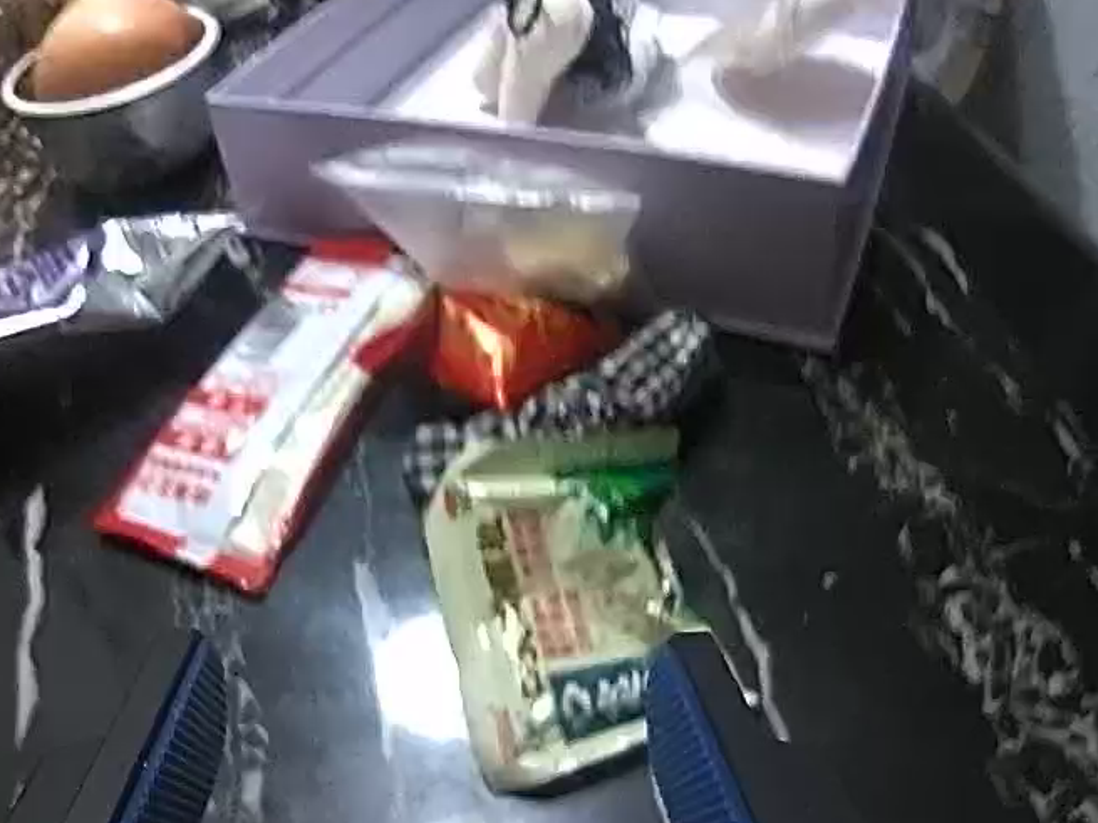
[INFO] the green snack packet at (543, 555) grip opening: 2.1 inches.
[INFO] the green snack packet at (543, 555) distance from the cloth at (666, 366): 2.8 inches.
